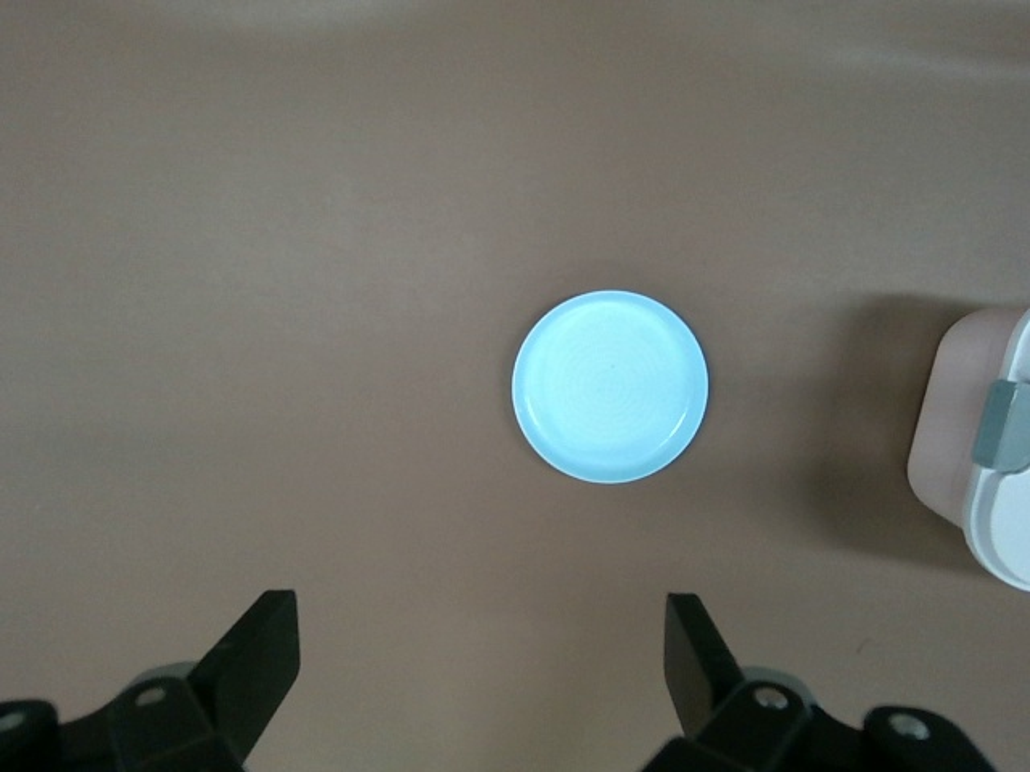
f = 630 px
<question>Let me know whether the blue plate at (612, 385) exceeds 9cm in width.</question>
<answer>Yes</answer>
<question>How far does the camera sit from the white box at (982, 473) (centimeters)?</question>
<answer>I'd say 45.6cm.</answer>
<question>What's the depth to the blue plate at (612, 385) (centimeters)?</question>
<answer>Depth: 61.1cm.</answer>
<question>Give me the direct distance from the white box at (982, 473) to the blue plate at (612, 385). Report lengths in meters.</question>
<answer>approx 0.303m</answer>
